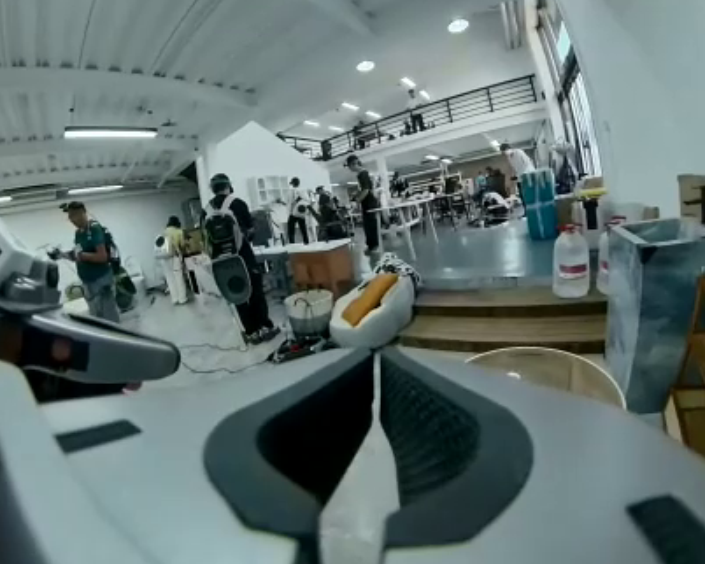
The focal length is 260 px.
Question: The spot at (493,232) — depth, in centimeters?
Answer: 382 centimetres or so.

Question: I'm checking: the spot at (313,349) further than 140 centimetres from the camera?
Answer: Yes

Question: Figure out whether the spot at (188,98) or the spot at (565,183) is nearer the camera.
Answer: The spot at (188,98), I think.

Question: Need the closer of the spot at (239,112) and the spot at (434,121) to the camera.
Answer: The spot at (239,112) is closer.

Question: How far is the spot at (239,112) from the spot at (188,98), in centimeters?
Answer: It's about 89 centimetres.

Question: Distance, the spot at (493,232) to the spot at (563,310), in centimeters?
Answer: I get 260 centimetres.

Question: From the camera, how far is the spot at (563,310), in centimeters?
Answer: Approximately 156 centimetres.

